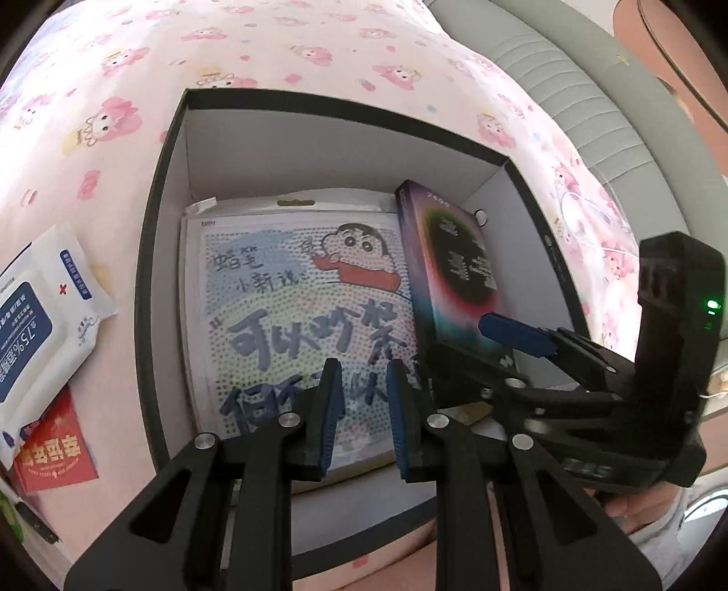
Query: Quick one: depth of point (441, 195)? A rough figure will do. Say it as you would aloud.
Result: Two hundred sixty-seven millimetres
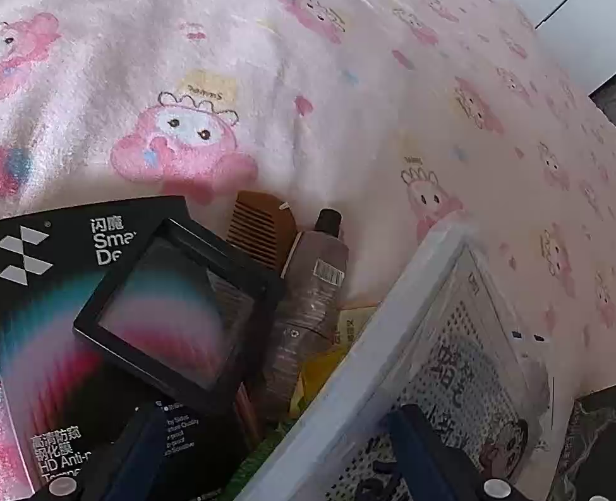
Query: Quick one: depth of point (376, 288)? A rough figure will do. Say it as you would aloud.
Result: Two hundred twenty-one millimetres
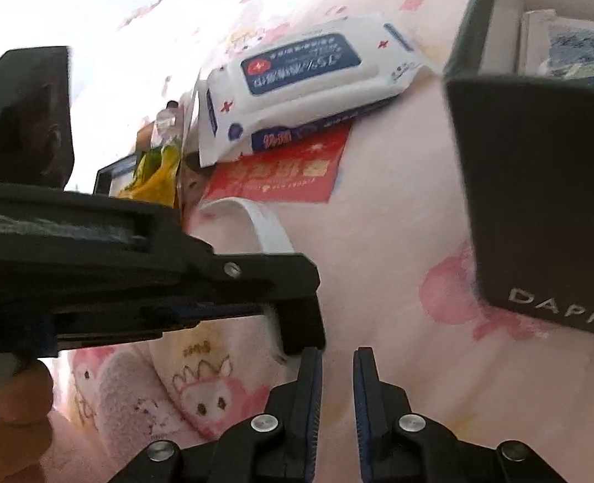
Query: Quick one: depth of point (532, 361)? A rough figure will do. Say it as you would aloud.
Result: One hundred thirteen millimetres
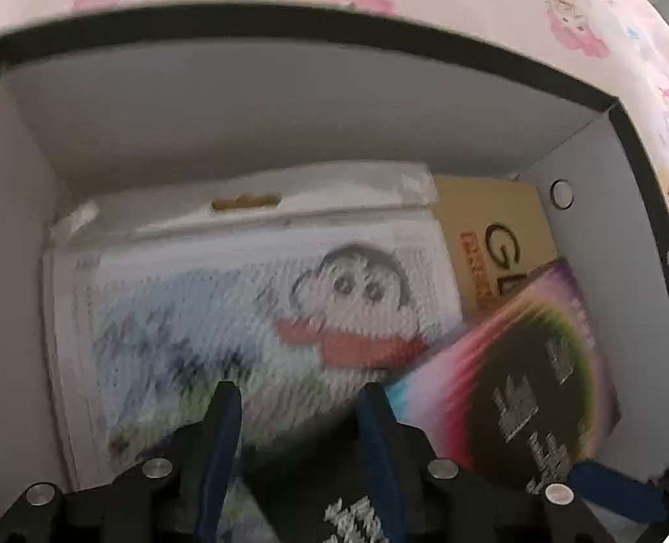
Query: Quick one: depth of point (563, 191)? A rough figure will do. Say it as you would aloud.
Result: Two hundred eighteen millimetres
